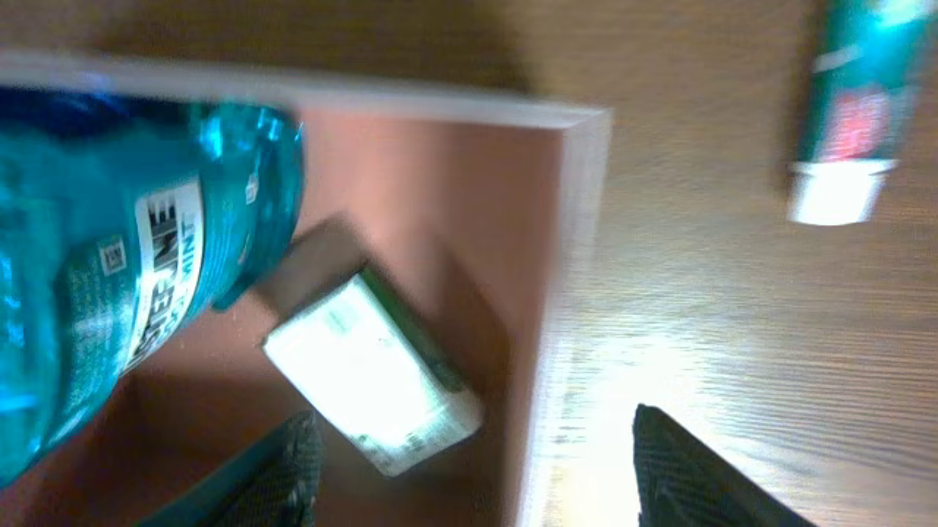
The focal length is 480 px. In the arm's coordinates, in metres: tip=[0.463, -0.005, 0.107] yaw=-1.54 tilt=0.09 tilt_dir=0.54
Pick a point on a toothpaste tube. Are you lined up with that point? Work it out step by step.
Toothpaste tube: at (868, 63)
Spot straight below the gripper: (478, 247)
Gap right in the picture ≈ 0.129 m
Gap up in the picture ≈ 0.074 m
Picture right, in the arm's axes = (cos(yaw), sin(yaw)) = (cos(-1.54), sin(-1.54)) = (0.031, -1.000)
Picture up, in the arm's axes = (-sin(yaw), cos(yaw)) = (1.000, 0.031)
Move = gap right × picture right + gap up × picture up = 0.129 × (0.031, -1.000) + 0.074 × (1.000, 0.031) = (0.078, -0.127) m
Goal = tip + move = (0.463, -0.005) + (0.078, -0.127) = (0.541, -0.132) m
Length of the move = √(0.078² + (-0.127)²) = 0.149 m
Lined up (within 0.02 m)? 0.149 ≥ 0.02, so no
